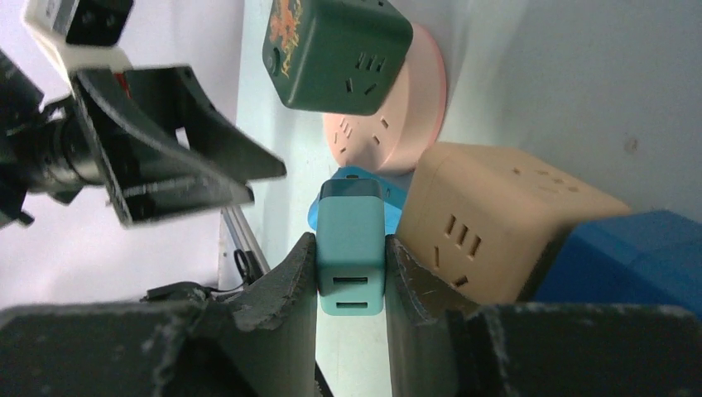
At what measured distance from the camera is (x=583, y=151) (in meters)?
0.145

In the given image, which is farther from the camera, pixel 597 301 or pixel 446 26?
pixel 446 26

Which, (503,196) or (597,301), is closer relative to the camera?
(597,301)

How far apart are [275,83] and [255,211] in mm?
382

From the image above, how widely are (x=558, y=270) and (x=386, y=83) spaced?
0.133 m

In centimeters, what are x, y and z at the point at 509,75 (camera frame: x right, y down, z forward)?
(7.5, -6.0, 17.1)

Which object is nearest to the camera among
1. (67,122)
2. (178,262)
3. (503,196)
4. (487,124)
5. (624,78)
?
(503,196)

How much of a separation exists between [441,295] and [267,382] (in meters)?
0.044

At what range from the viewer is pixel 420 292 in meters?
0.085

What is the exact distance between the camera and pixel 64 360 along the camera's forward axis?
3.2 cm

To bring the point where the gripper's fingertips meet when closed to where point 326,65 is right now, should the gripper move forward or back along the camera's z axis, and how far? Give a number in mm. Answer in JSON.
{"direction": "forward", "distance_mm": 23}

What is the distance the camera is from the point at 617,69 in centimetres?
13.3

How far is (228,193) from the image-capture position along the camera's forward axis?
0.230 metres

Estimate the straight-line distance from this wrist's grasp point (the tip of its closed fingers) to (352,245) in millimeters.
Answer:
21

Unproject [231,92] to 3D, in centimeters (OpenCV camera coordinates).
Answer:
(-22.2, -19.4, 64.3)

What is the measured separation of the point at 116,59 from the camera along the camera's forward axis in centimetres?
25.6

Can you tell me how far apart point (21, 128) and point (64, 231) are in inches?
18.69

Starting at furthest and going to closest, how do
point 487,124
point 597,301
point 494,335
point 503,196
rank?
point 487,124 → point 503,196 → point 597,301 → point 494,335

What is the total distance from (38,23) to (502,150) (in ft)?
0.950

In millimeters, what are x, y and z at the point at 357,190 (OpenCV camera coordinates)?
(1, -3, 147)

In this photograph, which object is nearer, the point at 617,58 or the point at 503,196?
the point at 503,196

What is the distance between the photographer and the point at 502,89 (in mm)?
174

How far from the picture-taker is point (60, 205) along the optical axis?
60.3cm

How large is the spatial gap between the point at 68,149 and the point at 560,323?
1.048 ft

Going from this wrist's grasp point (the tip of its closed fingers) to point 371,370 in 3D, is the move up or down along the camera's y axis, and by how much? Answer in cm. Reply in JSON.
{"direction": "down", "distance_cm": 12.4}

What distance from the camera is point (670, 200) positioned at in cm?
12.2

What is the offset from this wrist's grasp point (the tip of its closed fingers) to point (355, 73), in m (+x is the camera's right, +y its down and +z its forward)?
(0.002, -0.082, 0.032)
